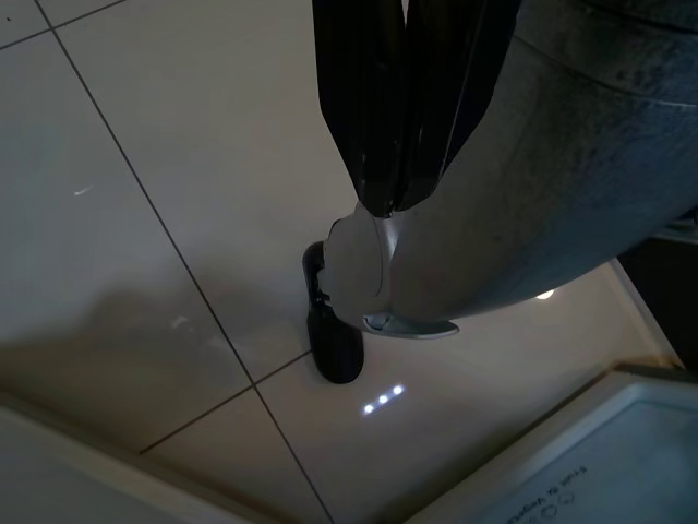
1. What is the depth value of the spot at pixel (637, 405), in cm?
I'd say 56.4 cm.
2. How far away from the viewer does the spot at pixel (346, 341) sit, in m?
Its depth is about 0.578 m.
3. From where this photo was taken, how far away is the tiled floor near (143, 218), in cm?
Looks like 55.2 cm.
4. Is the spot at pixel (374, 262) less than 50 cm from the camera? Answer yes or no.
yes
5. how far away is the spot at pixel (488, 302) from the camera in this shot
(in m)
Around 0.163 m.
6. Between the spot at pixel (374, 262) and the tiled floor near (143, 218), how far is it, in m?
0.426 m
